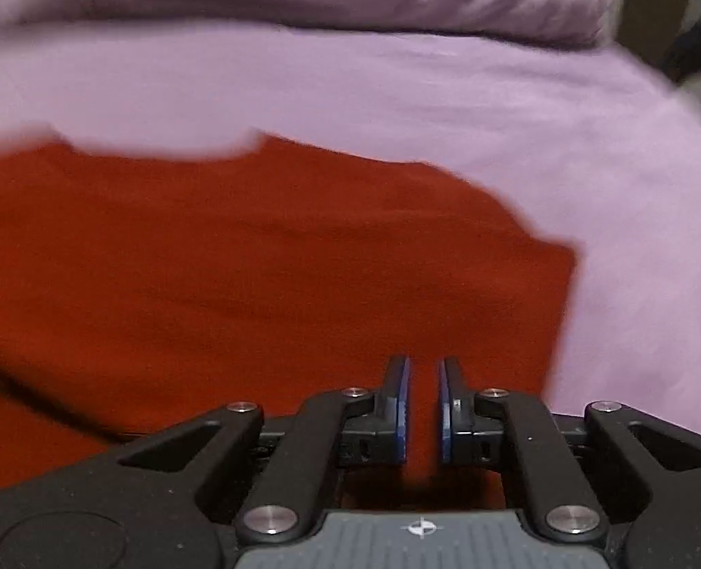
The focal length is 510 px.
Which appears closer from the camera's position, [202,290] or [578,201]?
[202,290]

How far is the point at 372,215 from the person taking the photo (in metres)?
0.25

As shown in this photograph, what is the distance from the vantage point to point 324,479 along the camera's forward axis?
71 mm

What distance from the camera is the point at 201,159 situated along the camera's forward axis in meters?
0.31

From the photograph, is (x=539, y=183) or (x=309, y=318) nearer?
(x=309, y=318)

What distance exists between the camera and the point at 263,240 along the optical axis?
23.9 centimetres

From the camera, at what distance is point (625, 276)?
0.24 m

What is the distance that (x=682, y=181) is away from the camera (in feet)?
1.09

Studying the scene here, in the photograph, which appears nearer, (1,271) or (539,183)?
(1,271)

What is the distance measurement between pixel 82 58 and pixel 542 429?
626 millimetres

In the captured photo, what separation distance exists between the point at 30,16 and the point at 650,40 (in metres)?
3.18

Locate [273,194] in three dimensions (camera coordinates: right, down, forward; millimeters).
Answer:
(-43, -49, 276)

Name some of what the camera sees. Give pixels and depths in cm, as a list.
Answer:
- lilac sheet [655,230]: 27.7 cm

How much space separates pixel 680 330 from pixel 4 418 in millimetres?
300

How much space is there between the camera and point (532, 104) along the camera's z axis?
427mm

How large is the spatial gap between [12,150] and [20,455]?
0.26m

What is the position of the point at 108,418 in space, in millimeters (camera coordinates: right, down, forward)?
(-87, 48, 163)

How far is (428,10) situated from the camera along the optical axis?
0.61 m
